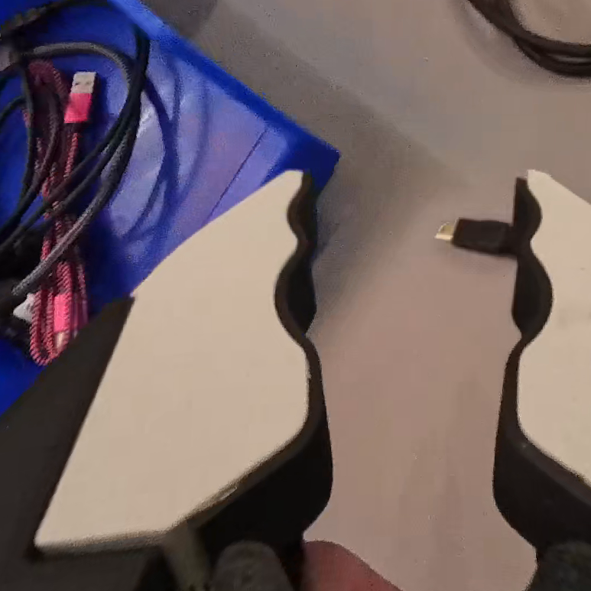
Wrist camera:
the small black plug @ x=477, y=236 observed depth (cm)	20.5
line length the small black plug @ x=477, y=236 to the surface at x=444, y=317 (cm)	3.2
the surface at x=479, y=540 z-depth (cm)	20.4
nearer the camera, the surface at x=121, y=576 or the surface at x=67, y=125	surface at x=121, y=576
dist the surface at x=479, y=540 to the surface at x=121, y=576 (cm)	16.8
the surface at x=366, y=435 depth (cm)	23.3
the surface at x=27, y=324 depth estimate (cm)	34.0
